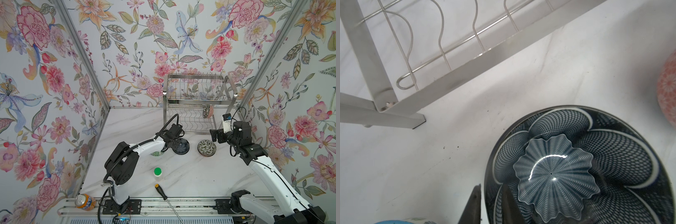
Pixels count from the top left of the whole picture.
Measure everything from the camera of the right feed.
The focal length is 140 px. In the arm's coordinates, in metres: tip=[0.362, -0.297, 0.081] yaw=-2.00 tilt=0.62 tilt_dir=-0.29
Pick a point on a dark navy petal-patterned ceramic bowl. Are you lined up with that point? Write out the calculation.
Dark navy petal-patterned ceramic bowl: pixel (574, 177)
Where the gripper would land if lowered straight down: (490, 194)
Gap right in the image ≈ 0.073 m
Gap up in the image ≈ 0.002 m
Image right, in the arm's axes = (cos(yaw), sin(yaw)) = (cos(-2.00), sin(-2.00)) = (-0.416, -0.909)
Image up, in the arm's axes = (-sin(yaw), cos(yaw)) = (0.909, -0.416)
Move = gap right × image right + gap up × image up = 0.073 × (-0.416, -0.909) + 0.002 × (0.909, -0.416) = (-0.029, -0.067) m
New position = tip + move = (0.362, -0.297) + (-0.029, -0.067) = (0.333, -0.364) m
Length of the move = √((-0.029)² + (-0.067)²) = 0.073 m
Lined up (within 0.02 m)? 0.073 ≥ 0.02, so no
